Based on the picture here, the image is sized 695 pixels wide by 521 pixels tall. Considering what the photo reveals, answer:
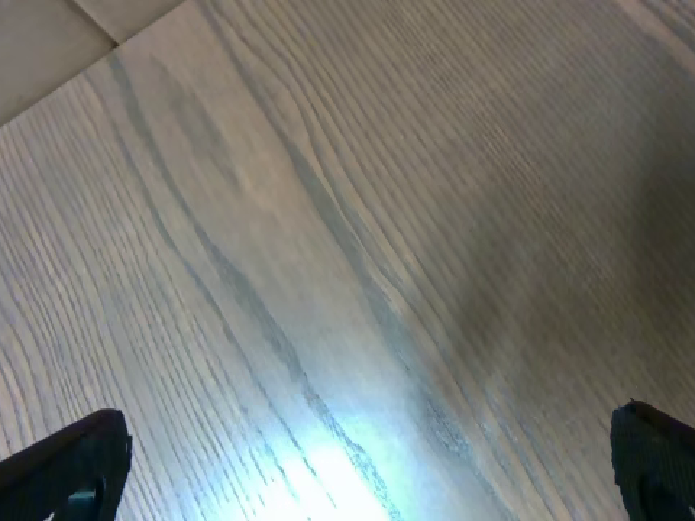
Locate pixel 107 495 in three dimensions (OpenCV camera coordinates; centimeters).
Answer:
(-4.0, 4.0, 8.2)

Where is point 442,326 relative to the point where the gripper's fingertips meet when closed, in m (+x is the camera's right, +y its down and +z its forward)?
(0.040, -0.002, 0.130)

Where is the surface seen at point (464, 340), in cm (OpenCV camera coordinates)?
(5.6, 3.8, 22.1)

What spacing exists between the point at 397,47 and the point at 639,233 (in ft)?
0.526

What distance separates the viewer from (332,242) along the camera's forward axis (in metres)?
0.247

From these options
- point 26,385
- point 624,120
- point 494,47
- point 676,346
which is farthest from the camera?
point 26,385

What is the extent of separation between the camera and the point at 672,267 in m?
0.204

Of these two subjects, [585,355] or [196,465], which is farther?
[196,465]

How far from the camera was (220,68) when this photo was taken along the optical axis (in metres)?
0.285

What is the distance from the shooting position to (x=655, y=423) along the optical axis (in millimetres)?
71

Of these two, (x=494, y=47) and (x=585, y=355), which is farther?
(x=494, y=47)

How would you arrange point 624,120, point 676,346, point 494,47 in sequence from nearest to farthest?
point 676,346 → point 624,120 → point 494,47

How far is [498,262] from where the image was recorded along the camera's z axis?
0.224 m

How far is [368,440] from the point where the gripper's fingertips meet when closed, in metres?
0.138

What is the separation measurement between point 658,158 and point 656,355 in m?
0.094

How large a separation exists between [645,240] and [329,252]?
153 mm

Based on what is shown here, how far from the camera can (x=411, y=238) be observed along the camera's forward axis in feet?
0.778

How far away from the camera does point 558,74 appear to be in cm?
23.5

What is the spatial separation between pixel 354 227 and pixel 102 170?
0.161 m

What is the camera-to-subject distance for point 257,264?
25.5 centimetres

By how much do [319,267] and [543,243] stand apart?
0.113 meters

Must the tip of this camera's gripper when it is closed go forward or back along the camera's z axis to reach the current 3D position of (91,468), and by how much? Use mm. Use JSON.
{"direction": "back", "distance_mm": 18}

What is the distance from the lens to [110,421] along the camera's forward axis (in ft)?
0.283

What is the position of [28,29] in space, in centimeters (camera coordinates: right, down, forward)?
(-18.2, -13.2, 28.1)

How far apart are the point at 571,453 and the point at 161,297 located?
0.220 meters

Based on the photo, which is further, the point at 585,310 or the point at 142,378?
the point at 142,378

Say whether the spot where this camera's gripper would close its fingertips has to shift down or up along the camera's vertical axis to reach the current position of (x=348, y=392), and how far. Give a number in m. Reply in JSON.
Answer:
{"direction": "down", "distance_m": 0.031}
